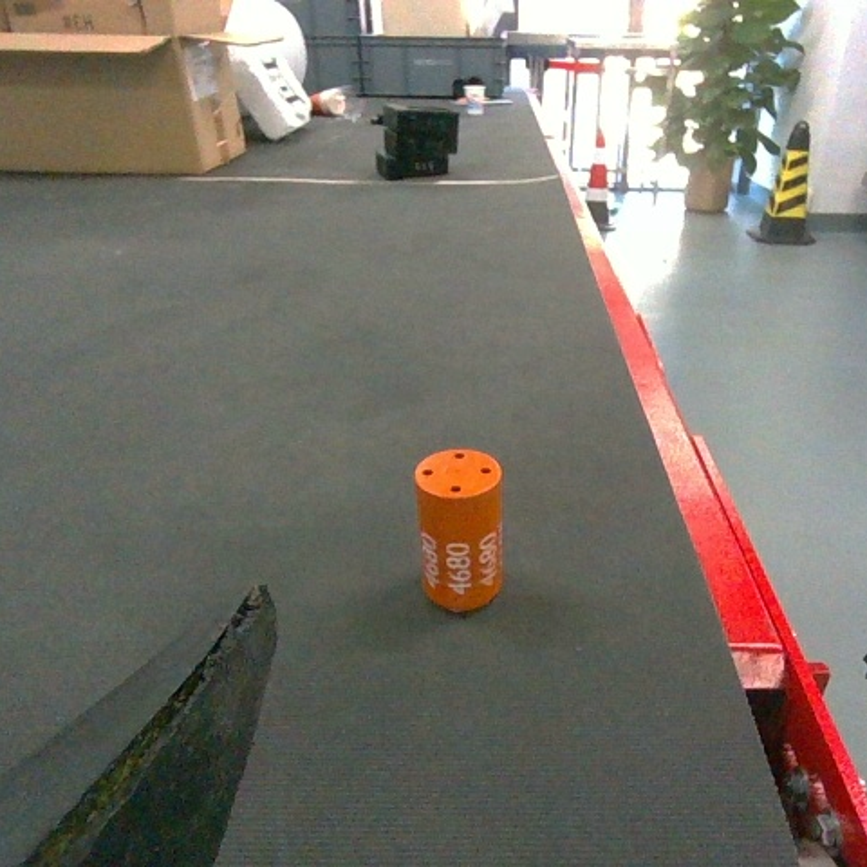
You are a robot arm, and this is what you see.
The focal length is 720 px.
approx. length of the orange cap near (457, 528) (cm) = 9
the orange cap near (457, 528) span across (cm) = 4
